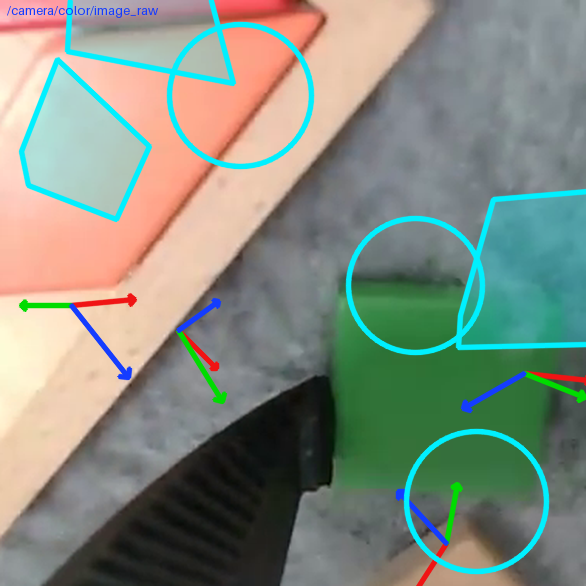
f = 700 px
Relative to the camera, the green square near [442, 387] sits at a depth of 11 centimeters.
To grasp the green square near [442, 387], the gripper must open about 4 centimeters.
